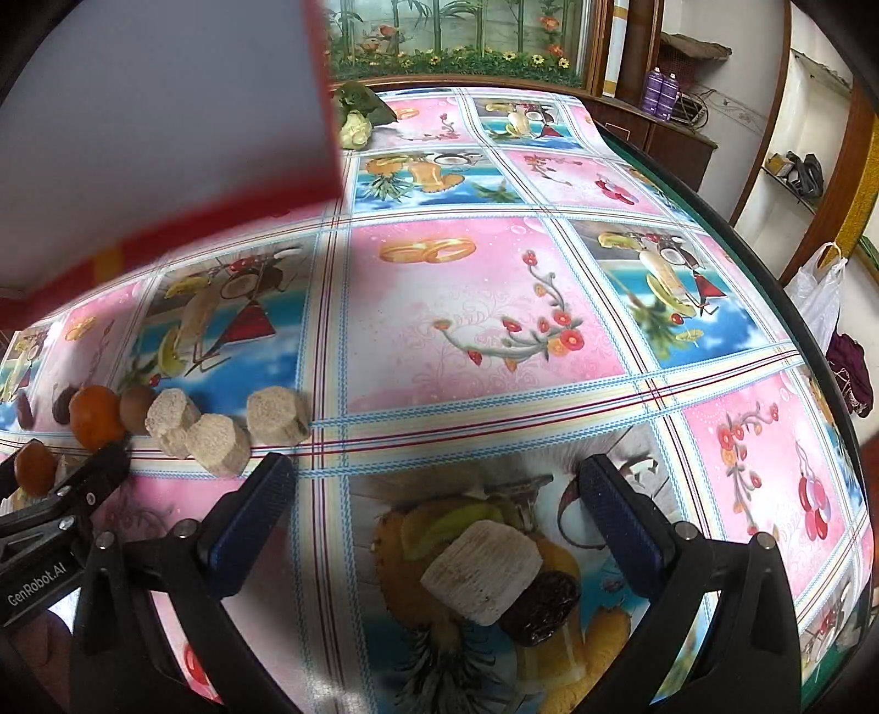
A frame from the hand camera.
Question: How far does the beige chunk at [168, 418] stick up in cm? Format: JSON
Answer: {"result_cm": 1.7}

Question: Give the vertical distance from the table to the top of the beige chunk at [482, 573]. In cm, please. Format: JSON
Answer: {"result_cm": 2.3}

